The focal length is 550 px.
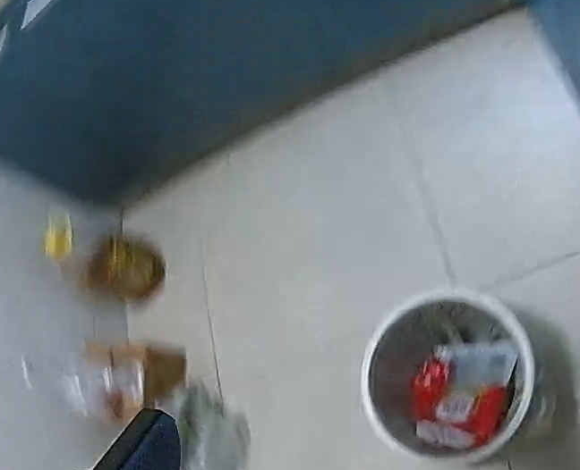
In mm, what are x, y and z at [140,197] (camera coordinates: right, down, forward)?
(-432, -110, 1565)

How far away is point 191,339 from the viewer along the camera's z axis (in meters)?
1.321

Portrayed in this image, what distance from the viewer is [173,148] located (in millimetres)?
1388

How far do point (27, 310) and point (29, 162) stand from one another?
0.369m

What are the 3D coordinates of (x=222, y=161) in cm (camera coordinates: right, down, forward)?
(-18.0, -19.2, 144.8)

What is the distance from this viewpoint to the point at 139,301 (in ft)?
4.811

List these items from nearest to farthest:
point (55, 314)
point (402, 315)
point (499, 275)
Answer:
point (402, 315)
point (499, 275)
point (55, 314)

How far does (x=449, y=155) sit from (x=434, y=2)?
32.9cm

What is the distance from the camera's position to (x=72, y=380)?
116.9 cm

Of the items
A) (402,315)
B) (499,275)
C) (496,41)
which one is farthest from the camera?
(496,41)

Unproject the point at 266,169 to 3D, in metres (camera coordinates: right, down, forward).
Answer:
(-0.060, -0.159, 1.352)

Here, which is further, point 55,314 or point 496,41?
point 55,314

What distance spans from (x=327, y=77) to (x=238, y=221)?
0.400 meters

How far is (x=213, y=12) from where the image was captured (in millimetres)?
1008

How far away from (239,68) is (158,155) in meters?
0.357

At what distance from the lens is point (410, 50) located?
3.926ft

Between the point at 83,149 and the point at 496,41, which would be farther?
the point at 83,149

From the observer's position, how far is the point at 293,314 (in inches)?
46.33

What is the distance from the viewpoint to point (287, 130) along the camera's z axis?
1.355 metres

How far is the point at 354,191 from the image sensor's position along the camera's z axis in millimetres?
1189

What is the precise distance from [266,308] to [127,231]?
58.9 centimetres

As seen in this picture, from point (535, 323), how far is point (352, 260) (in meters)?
0.399
